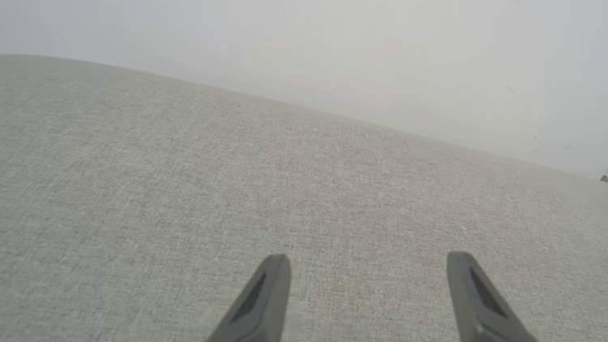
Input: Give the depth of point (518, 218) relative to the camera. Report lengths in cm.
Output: 28.5cm
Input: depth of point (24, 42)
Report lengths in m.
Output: 0.681m
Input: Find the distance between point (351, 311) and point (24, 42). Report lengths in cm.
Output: 70.8cm
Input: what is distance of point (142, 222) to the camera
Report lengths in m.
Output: 0.235m
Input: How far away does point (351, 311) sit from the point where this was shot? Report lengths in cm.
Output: 19.7cm
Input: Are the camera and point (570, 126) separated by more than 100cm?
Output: no
